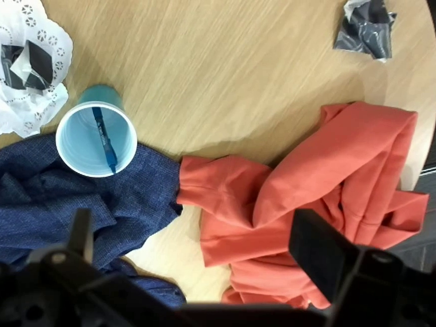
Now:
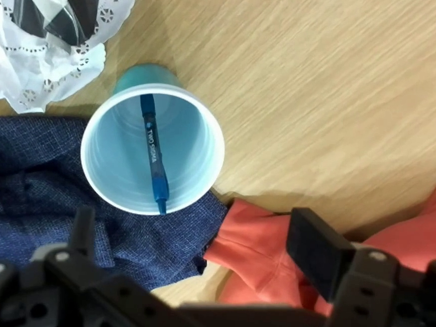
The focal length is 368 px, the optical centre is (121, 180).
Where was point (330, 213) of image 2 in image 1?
[255, 148]
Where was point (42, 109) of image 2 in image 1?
[38, 131]
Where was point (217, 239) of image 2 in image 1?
[181, 187]
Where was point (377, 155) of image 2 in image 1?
[268, 100]
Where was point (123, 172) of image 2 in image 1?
[91, 155]
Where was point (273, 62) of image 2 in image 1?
[171, 62]
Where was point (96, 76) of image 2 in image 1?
[65, 102]
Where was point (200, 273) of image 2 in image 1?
[179, 214]
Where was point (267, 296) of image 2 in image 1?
[221, 216]
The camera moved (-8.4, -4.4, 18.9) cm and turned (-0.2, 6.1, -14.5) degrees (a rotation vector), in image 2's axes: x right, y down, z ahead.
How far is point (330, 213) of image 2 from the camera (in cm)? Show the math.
In image 1: (255, 148)
Lens distortion: small
Without the rotation = (255, 148) rotated by (0.2, -6.1, 14.5) degrees = (216, 176)
Shift in x = 216 - 330 = -114 px
Pixels from centre = 216 - 121 = 95 px
Depth = (focal length × move right - pixels from centre × move ahead) / shift = (368 × (-8.4) - 95 × 18.9) / (-114) = (-3091.2 - 1795.5) / (-114) = -4886.7 / (-114) = 42.9 cm
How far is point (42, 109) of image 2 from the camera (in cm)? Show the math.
In image 1: (38, 131)
Lens distortion: small
Without the rotation = (38, 131) rotated by (0.2, -6.1, 14.5) degrees = (12, 103)
Shift in x = 12 - 42 = -30 px
Pixels from centre = 12 - 121 = -109 px
Depth = (focal length × move right - pixels from centre × move ahead) / shift = (368 × (-8.4) - (-109) × 18.9) / (-30) = (-3091.2 - (-2060.1)) / (-30) = -1031.1 / (-30) = 34.4 cm
